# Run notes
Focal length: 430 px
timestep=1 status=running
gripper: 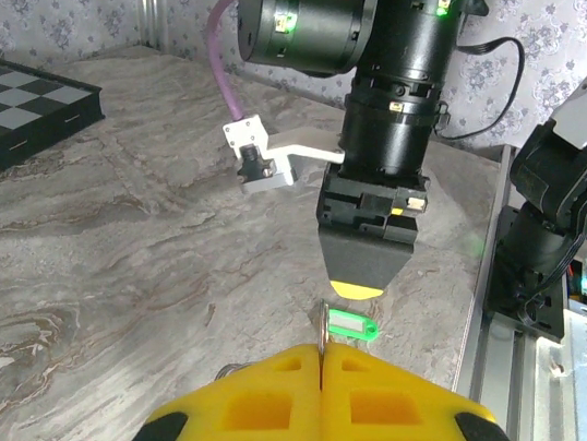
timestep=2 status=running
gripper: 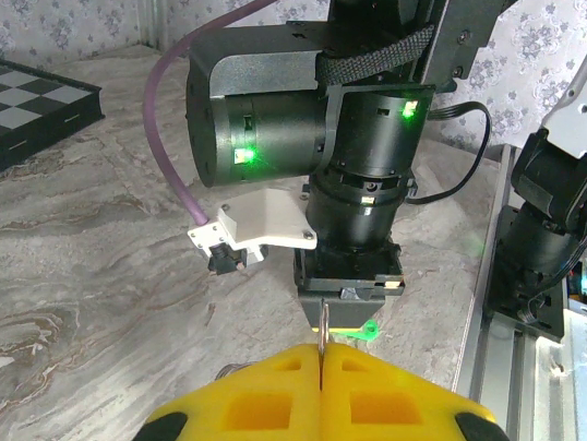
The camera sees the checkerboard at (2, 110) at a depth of 19.1 inches.
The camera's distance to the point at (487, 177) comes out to 23.4 inches.
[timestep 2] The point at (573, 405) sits 12.7 inches from the camera.
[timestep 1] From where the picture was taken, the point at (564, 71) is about 23.9 inches away.
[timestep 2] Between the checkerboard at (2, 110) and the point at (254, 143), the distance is 17.3 inches.
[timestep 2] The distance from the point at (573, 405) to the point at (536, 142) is 8.6 inches.
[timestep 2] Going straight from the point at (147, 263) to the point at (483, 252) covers 13.6 inches.
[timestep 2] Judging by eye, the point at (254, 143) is 7.3 inches from the camera.
